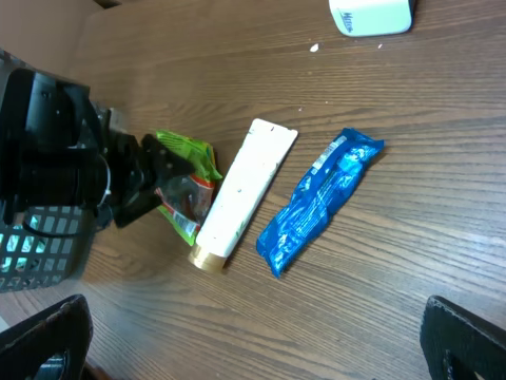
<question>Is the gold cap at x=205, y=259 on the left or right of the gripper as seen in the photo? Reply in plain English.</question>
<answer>The gold cap at x=205, y=259 is positioned to the gripper's left.</answer>
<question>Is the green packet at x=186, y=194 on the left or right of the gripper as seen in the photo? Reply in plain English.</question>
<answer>The green packet at x=186, y=194 is positioned to the gripper's left.</answer>
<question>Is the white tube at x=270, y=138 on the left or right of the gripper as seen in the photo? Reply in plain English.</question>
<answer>The white tube at x=270, y=138 is positioned to the gripper's right.</answer>
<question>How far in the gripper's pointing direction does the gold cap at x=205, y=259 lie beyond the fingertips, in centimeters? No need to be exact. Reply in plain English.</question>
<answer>Depth-wise, along the approach, the gold cap at x=205, y=259 lies in front of the fingers by 29 cm.</answer>
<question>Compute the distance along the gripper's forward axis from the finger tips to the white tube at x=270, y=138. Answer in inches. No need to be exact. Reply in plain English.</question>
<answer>Along where the gripper points, the separation between its tips and the white tube at x=270, y=138 is 15 in.</answer>
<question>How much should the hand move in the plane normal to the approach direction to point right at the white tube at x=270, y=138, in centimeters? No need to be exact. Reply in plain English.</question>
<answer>To line the gripper up with the white tube at x=270, y=138 in its own frame, it should move 2 cm right and 6 cm down.</answer>
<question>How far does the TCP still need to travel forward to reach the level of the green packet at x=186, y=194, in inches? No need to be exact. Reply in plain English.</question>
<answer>The forward distance from the fingertips along the approach axis to the green packet at x=186, y=194 is 15 in.</answer>
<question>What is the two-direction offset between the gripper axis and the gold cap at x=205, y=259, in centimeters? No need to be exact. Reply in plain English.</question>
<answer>To center the gold cap at x=205, y=259 on the tool axis, the gripper moves 7 cm left and 19 cm down.</answer>
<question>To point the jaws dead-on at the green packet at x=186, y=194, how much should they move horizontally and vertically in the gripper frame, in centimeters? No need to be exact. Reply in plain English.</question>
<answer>To center the green packet at x=186, y=194 on the tool axis, the gripper moves 10 cm left and 14 cm down.</answer>
